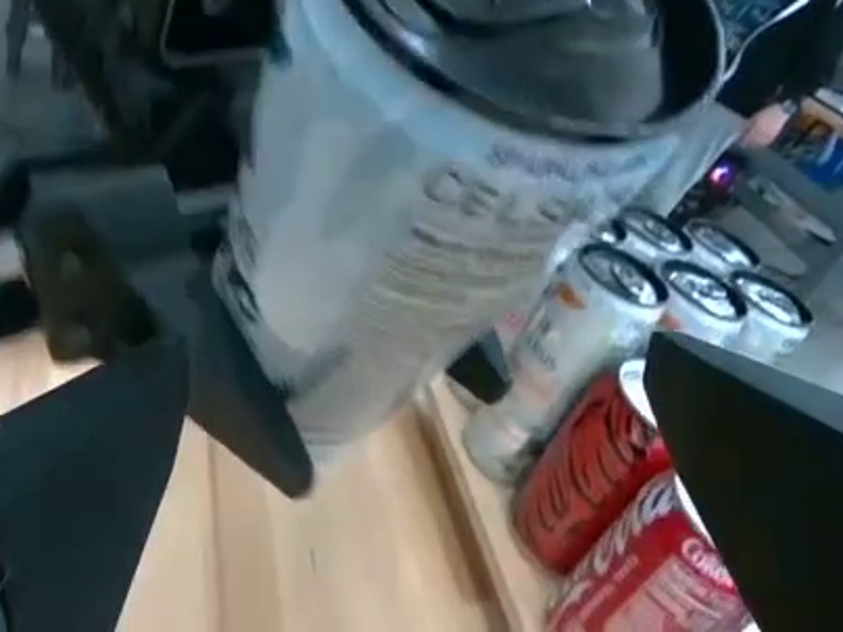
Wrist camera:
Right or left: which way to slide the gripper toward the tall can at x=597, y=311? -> I'd say right.
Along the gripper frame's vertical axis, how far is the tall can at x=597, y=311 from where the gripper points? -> It's 10.1 cm down in the gripper's frame.
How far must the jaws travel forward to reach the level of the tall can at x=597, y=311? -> Looks like 23.1 cm.
